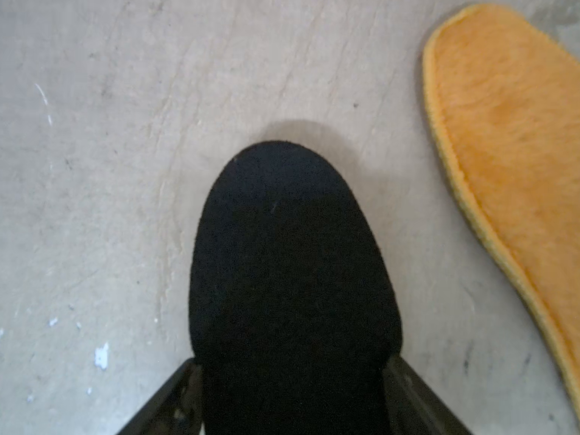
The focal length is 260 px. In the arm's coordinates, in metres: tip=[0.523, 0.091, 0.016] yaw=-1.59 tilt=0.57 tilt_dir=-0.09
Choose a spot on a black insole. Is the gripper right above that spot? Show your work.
Black insole: at (297, 323)
Where the gripper would land: (293, 372)
Offset right in the picture ≈ 0.002 m
Offset up in the picture ≈ 0.019 m
Picture right, in the arm's axes = (cos(yaw), sin(yaw)) = (cos(-1.59), sin(-1.59)) = (-0.019, -1.000)
Picture up, in the arm's axes = (-sin(yaw), cos(yaw)) = (1.000, -0.019)
Move = offset right × picture right + offset up × picture up = 0.002 × (-0.019, -1.000) + 0.019 × (1.000, -0.019) = (0.019, -0.002) m
Target = tip + move = (0.523, 0.091) + (0.019, -0.002) = (0.542, 0.089) m
Length of the move = √(0.019² + (-0.002)²) = 0.019 m
Lined up (within 0.02 m)? 0.019 < 0.02, so yes
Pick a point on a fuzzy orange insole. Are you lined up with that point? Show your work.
Fuzzy orange insole: at (546, 156)
Where the gripper would land: (293, 372)
Offset right in the picture ≈ 0.098 m
Offset up in the picture ≈ 0.077 m
Picture right, in the arm's axes = (cos(yaw), sin(yaw)) = (cos(-1.59), sin(-1.59)) = (-0.019, -1.000)
Picture up, in the arm's axes = (-sin(yaw), cos(yaw)) = (1.000, -0.019)
Move = offset right × picture right + offset up × picture up = 0.098 × (-0.019, -1.000) + 0.077 × (1.000, -0.019) = (0.075, -0.099) m
Target = tip + move = (0.523, 0.091) + (0.075, -0.099) = (0.598, -0.008) m
Length of the move = √(0.075² + (-0.099)²) = 0.124 m
Lined up (within 0.02 m)? 0.124 ≥ 0.02, so no
